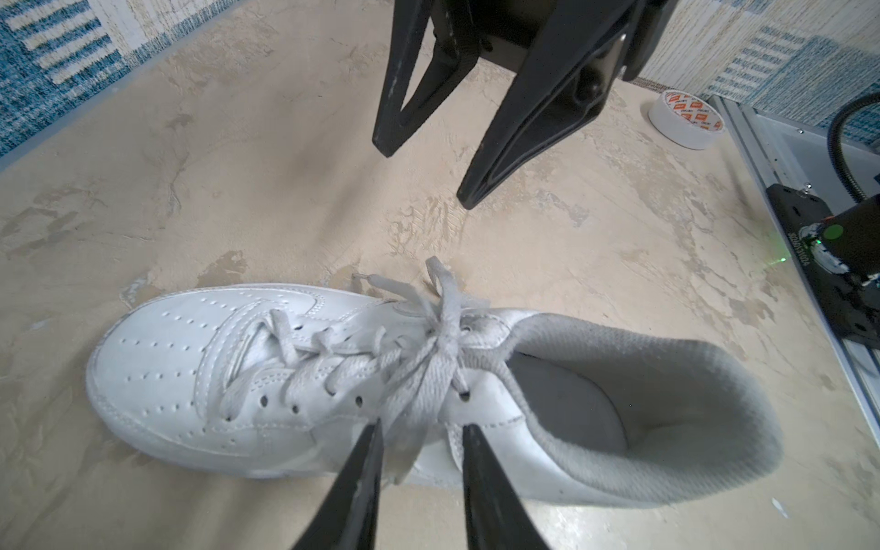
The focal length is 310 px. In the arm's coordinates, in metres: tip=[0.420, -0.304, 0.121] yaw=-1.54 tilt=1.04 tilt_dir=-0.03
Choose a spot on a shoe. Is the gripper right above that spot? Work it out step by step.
Shoe: pixel (243, 379)
Going straight down, the gripper lands at: (416, 446)
Offset right in the image: about -0.067 m
Offset up in the image: about 0.023 m
Image right, in the arm's axes = (cos(yaw), sin(yaw)) = (cos(-1.54), sin(-1.54)) = (0.031, -1.000)
Image up, in the arm's axes = (-sin(yaw), cos(yaw)) = (1.000, 0.031)
Move = offset right * image right + offset up * image up = -0.067 * (0.031, -1.000) + 0.023 * (1.000, 0.031) = (0.021, 0.068) m
Goal = tip + move = (0.420, -0.304) + (0.021, 0.068) = (0.441, -0.236) m
Distance to move = sqrt(0.021^2 + 0.068^2) = 0.071 m
Lined up (within 0.02 m)? 0.071 >= 0.02, so no
